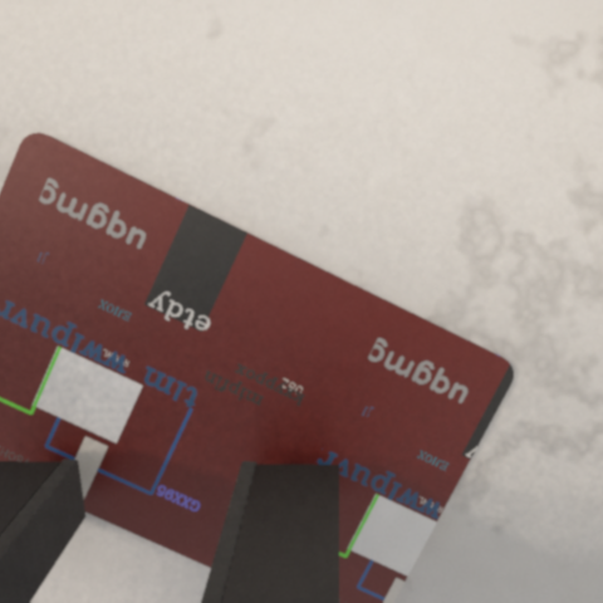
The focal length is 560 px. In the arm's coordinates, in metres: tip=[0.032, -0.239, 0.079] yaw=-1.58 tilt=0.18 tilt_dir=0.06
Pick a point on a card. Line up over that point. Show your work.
Card: pixel (202, 368)
Going straight down, the gripper lands at: (173, 474)
Error right in the image ~ 0.006 m
Error up in the image ~ 0.018 m
Image right, in the arm's axes = (cos(yaw), sin(yaw)) = (cos(-1.58), sin(-1.58)) = (-0.009, -1.000)
Image up, in the arm's axes = (-sin(yaw), cos(yaw)) = (1.000, -0.009)
Move = error right * image right + error up * image up = 0.006 * (-0.009, -1.000) + 0.018 * (1.000, -0.009) = (0.018, -0.006) m
Goal = tip + move = (0.032, -0.239) + (0.018, -0.006) = (0.050, -0.245) m
Length of the move = sqrt(0.018**2 + (-0.006)**2) = 0.019 m
Already lined up (within 0.02 m)? 0.019 < 0.02, so yes
